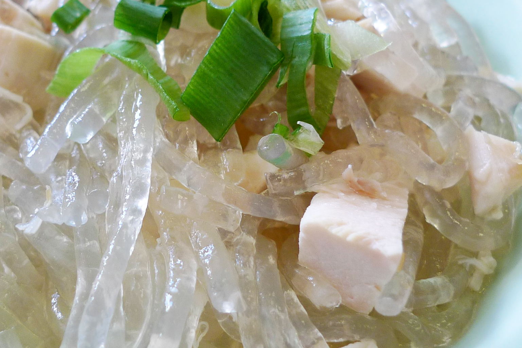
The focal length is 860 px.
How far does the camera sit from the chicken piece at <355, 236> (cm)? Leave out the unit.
13
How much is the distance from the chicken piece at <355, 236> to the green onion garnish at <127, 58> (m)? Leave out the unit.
0.05
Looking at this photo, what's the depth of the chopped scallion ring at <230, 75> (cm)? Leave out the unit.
14
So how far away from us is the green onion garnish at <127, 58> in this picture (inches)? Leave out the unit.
6
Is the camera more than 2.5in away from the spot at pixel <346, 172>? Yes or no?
yes
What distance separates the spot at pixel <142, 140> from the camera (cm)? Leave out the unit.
15
